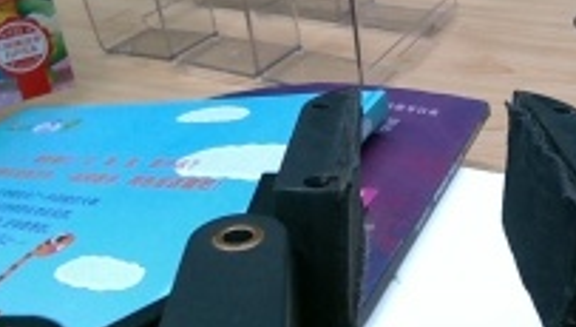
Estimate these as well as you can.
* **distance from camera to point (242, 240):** 7.5 cm
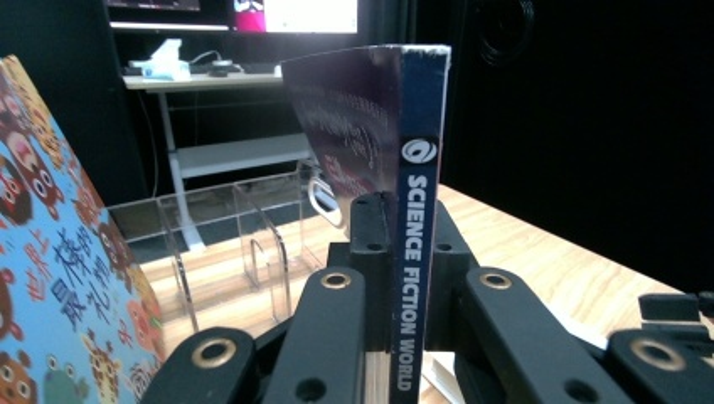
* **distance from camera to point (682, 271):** 109.0 cm
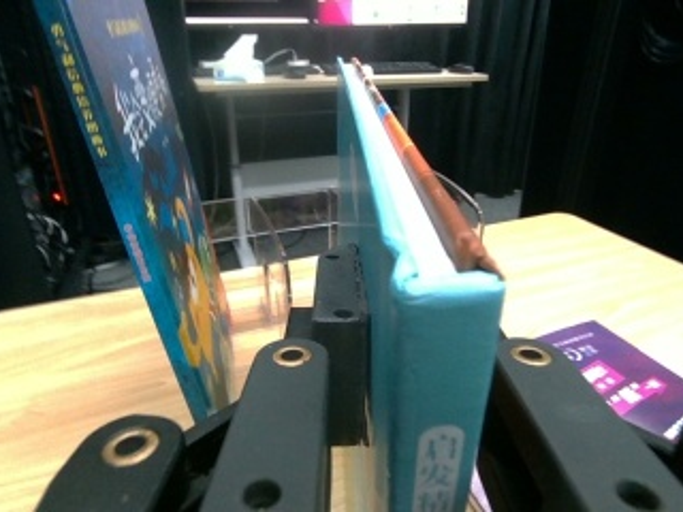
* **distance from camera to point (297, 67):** 167.8 cm
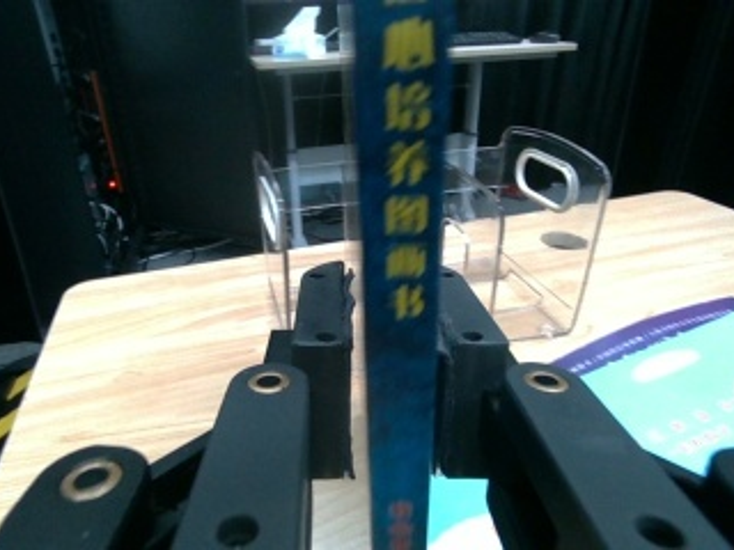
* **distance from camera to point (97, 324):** 44.4 cm
